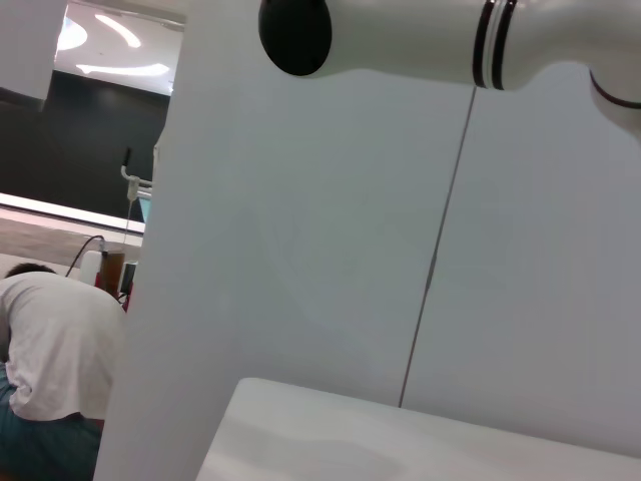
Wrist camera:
| the white wall near (x=331, y=252) distance to camera | 77 centimeters |
| person (x, y) | (x=45, y=342) |
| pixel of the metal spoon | Not in frame |
